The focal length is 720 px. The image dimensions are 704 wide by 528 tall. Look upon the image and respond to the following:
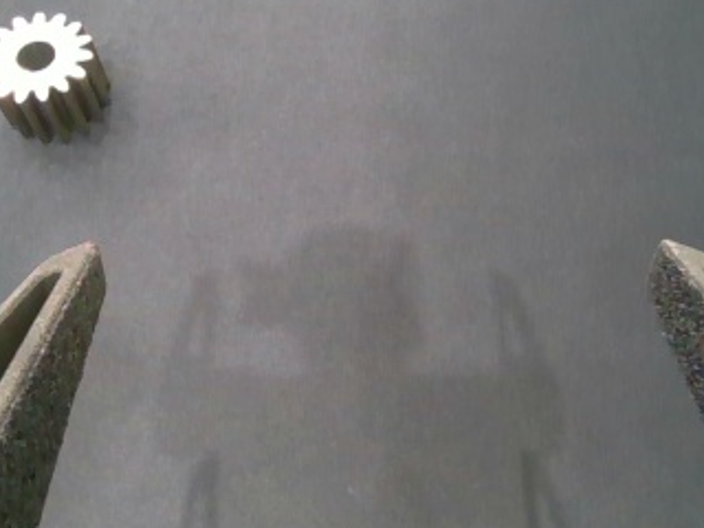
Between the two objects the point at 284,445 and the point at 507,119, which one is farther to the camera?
the point at 507,119

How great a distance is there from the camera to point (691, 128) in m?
0.289

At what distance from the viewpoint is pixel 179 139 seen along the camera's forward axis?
0.278 metres

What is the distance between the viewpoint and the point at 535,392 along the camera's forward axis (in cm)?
24.1

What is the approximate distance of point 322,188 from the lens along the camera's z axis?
0.271 m

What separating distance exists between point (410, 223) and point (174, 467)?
12.0 centimetres

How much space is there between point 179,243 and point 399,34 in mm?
129

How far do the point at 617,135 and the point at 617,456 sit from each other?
126 millimetres

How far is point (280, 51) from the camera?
11.74 inches

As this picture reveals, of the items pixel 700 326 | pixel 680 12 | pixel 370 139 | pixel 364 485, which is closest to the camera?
pixel 700 326

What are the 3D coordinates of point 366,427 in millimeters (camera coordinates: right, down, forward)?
(4, 54, 233)

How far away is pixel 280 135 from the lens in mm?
281

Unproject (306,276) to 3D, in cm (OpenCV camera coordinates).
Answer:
(-1.7, 0.5, 25.5)

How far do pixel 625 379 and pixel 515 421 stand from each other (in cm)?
4.1

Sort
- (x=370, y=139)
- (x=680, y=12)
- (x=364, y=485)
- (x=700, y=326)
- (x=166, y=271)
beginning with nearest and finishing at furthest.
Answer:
1. (x=700, y=326)
2. (x=364, y=485)
3. (x=166, y=271)
4. (x=370, y=139)
5. (x=680, y=12)

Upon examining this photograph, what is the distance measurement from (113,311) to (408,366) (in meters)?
0.104

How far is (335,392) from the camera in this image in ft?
0.780

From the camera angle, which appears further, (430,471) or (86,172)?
(86,172)

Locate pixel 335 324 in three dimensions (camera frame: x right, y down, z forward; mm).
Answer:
(-6, 21, 248)

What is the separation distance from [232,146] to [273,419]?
10.9cm

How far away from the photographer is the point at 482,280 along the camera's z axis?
10.16 inches

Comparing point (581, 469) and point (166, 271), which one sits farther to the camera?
point (166, 271)

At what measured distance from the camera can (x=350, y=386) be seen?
23.9 centimetres
